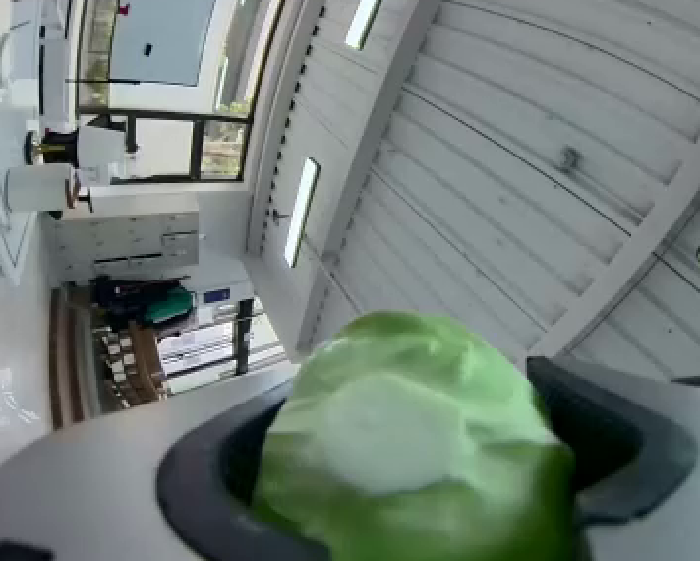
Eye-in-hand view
Is pixel <624, 158> more than 65 cm from where the picture was taken?
A. Yes
B. No
A
How far back from the lens is pixel <661, 162>?
A. 76 cm
B. 254 cm
C. 139 cm
A
What's the camera depth reading for pixel <370, 288>?
A. 144 cm
B. 260 cm
C. 469 cm
B
